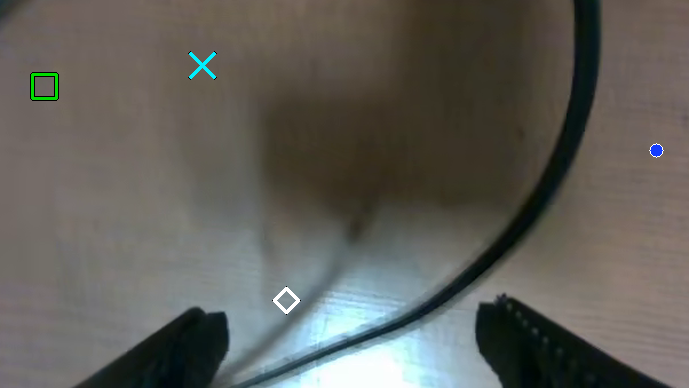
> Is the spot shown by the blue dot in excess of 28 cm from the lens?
no
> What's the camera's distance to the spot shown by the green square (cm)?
approximately 13.2 cm
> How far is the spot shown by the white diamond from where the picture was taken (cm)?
approximately 13.6 cm
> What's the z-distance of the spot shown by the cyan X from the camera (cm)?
approximately 12.9 cm
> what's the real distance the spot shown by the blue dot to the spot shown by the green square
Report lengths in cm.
approximately 21.5 cm
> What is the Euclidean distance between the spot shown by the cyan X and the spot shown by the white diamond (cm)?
approximately 8.8 cm
